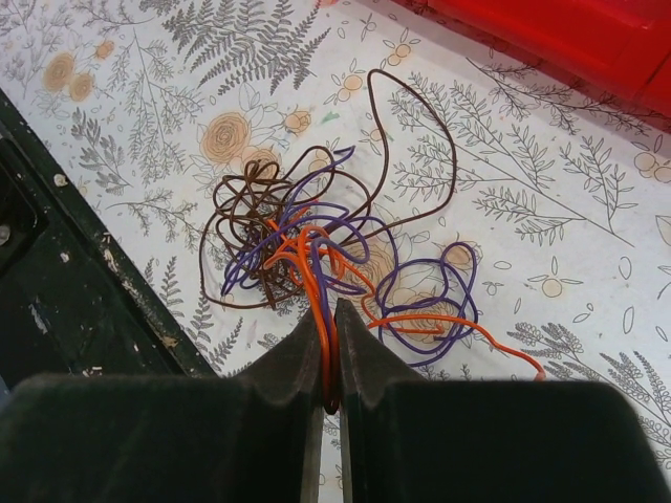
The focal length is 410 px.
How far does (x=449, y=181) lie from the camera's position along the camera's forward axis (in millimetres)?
232

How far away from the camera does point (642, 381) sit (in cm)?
18.3

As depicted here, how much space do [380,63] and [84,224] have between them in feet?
0.865

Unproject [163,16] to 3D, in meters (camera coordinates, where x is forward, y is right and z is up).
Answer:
(0.345, -0.146, 0.203)

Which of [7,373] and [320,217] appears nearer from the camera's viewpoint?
[320,217]

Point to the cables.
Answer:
(314, 236)

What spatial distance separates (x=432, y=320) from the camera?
8.67 inches

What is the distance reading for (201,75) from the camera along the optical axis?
1.033ft

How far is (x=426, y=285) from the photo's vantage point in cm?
22.5

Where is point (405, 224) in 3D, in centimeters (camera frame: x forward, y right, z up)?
(23.6, 4.0, 1.8)

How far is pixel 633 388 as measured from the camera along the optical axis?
7.24 inches

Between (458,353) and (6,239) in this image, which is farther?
(6,239)

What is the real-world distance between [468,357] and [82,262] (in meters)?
0.297

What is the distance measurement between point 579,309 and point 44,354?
0.363 m

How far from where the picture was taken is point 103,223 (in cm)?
32.4

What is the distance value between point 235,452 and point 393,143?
228mm

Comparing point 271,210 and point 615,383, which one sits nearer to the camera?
point 615,383

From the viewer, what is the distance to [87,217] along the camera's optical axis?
332 mm
